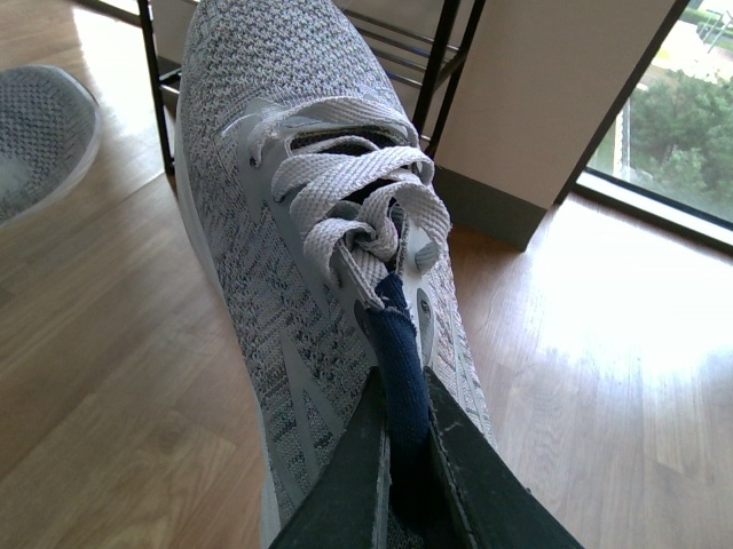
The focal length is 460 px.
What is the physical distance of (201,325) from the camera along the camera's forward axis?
698mm

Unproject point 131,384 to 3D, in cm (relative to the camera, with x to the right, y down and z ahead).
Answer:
(-32.0, 14.3, 61.5)

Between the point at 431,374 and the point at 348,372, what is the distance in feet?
0.066

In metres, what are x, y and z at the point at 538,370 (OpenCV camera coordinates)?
(0.289, 0.151, 0.762)

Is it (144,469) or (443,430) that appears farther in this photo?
(144,469)

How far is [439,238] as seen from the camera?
110 millimetres

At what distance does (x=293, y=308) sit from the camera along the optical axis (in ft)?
0.369

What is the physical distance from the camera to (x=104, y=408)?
0.587 m

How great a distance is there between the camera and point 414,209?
107 mm

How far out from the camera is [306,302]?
0.110 metres

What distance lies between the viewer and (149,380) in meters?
0.624

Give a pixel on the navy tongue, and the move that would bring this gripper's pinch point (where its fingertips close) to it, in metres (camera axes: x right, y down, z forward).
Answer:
(402, 342), offset (-0.001, -0.011, -0.019)

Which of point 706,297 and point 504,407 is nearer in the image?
point 504,407

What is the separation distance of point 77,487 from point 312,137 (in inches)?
22.70

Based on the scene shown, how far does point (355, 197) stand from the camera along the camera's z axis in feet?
0.341

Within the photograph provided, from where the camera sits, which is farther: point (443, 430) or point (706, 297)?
point (706, 297)

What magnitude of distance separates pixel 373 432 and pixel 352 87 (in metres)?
0.125

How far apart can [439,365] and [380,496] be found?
0.156 feet
